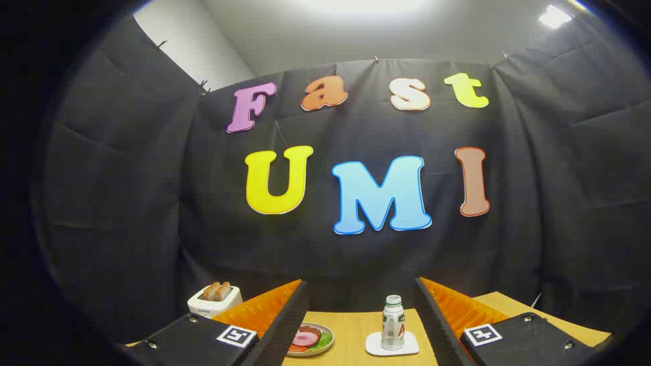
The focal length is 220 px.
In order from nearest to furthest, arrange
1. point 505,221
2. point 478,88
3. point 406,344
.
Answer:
point 406,344
point 505,221
point 478,88

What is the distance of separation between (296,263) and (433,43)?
1896 mm

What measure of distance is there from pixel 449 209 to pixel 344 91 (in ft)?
2.44

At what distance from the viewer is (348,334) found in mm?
480

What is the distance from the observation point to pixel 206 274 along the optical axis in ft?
2.89

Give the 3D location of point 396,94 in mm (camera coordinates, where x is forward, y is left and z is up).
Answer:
(867, -299, 462)

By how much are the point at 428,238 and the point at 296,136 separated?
0.71m

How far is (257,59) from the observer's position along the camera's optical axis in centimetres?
164.1

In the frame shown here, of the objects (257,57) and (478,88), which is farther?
(257,57)

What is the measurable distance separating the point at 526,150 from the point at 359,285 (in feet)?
3.20

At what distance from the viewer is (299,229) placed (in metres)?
0.81

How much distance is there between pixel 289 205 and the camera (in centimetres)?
85.2

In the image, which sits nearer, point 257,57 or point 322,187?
point 322,187

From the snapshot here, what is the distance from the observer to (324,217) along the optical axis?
0.80 metres

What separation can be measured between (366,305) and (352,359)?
34.8cm

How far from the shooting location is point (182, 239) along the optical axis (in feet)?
3.18

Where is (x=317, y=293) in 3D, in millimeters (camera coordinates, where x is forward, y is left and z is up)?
(732, 47, -476)

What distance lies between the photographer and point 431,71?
868 mm

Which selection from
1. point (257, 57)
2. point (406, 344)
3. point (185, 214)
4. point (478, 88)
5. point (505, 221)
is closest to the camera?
point (406, 344)

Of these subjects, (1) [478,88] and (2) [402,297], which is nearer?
(2) [402,297]

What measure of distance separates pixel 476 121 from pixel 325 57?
1.41 metres

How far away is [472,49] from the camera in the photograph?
112.3cm

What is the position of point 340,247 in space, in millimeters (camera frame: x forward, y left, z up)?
(759, -48, -268)
